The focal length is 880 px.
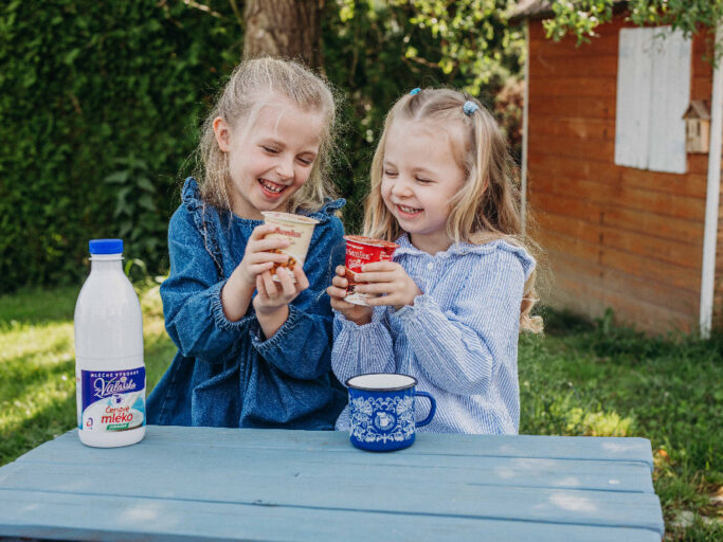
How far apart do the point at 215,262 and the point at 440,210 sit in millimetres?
639

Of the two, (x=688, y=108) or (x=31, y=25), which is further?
(x=31, y=25)

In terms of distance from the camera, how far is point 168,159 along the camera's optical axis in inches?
343

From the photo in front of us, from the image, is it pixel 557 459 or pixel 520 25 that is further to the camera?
pixel 520 25

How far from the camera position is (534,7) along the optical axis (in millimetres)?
7540

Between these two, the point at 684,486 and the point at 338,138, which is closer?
the point at 338,138

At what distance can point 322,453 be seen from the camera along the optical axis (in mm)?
1893

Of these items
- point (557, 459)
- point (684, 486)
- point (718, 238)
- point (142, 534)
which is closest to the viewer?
point (142, 534)

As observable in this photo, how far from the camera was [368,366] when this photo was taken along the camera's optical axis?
7.20 feet

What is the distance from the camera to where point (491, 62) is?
9931 mm

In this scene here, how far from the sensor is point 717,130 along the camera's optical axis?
5.88 m

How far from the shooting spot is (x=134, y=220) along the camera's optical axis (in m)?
8.79

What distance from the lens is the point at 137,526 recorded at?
5.07ft

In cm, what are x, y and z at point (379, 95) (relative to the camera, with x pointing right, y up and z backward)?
(18, 177, -887)

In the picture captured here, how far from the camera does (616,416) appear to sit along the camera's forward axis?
4.41 m

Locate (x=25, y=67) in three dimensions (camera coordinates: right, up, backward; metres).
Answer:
(-3.20, 1.94, -8.42)

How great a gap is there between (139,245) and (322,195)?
640cm

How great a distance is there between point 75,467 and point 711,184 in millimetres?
5159

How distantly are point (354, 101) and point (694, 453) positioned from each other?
5880 millimetres

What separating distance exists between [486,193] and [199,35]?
22.4 feet

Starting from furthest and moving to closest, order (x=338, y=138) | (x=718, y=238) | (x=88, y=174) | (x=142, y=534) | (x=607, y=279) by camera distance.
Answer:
(x=88, y=174) > (x=607, y=279) > (x=718, y=238) > (x=338, y=138) > (x=142, y=534)

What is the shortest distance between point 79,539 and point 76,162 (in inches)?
303

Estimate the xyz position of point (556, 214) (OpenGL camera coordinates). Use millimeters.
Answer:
(1831, 532, -8247)
